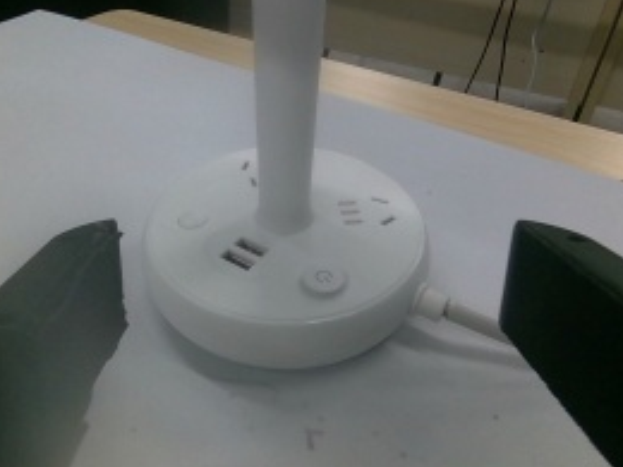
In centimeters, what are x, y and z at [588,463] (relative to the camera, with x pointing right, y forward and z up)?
(8.6, 17.4, -7.2)

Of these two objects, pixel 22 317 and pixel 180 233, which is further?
pixel 180 233

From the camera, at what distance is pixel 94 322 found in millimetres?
81

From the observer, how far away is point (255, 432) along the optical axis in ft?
0.569

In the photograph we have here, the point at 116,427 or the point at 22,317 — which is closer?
the point at 22,317

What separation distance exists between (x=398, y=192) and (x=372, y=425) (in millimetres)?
99

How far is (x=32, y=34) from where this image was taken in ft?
1.458

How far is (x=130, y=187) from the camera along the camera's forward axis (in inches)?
10.84

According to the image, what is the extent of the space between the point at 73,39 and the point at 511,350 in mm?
426

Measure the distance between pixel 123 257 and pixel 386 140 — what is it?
6.85 inches

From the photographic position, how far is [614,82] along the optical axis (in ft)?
4.123

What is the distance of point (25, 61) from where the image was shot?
40.2 cm

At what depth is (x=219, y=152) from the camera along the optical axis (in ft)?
1.001

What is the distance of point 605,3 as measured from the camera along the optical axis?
1.178 metres

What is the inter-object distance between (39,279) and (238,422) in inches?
4.61

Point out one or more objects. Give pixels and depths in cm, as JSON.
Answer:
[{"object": "thin stem", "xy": [286, 111], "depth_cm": 17.2}, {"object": "lamp", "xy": [286, 255], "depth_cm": 19.6}]

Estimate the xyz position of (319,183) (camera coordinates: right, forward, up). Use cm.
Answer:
(0.3, 23.3, 2.2)

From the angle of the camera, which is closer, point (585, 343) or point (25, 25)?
point (585, 343)
